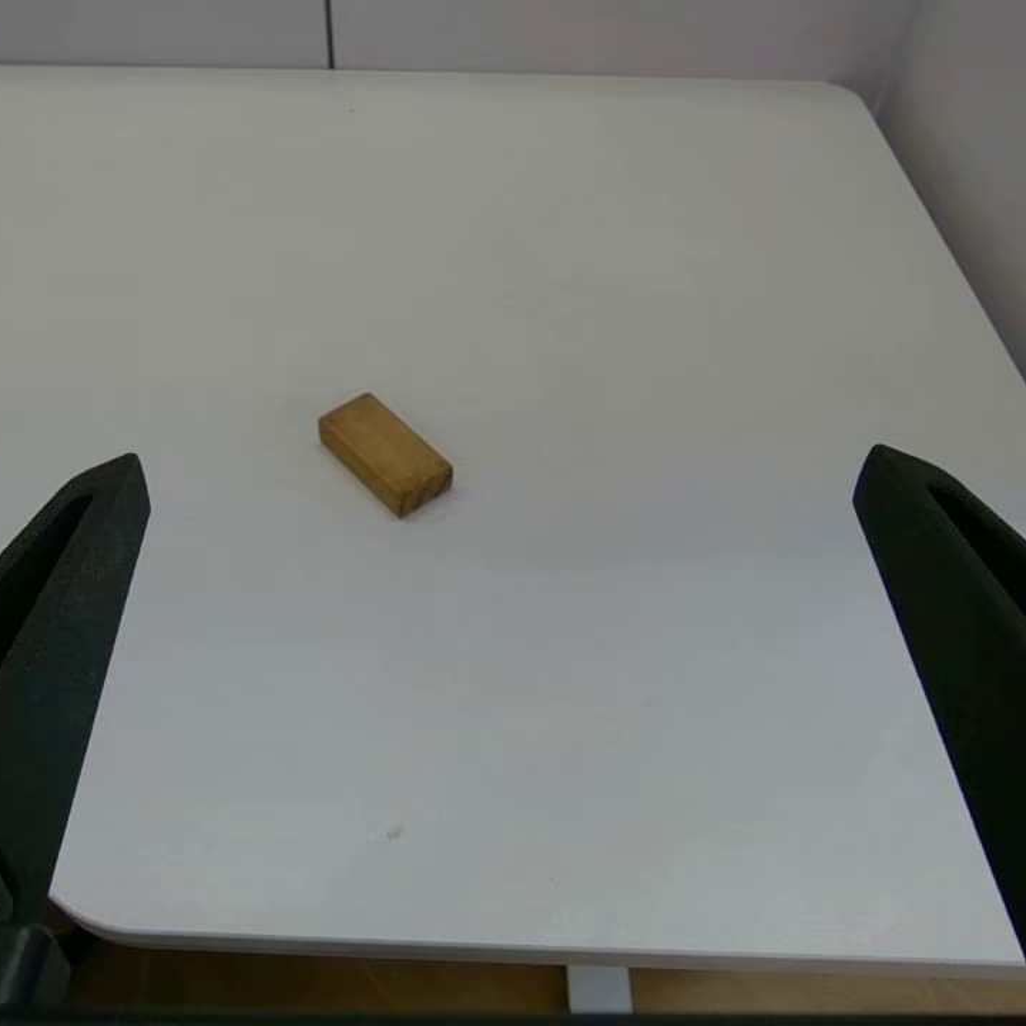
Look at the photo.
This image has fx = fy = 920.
Jaw opening for the block at (x=389, y=458), in cm? Just the number.

3.1

Where along the depth axis is the block at (x=389, y=458), counting from the camera, in cm? Just the number.

39.0

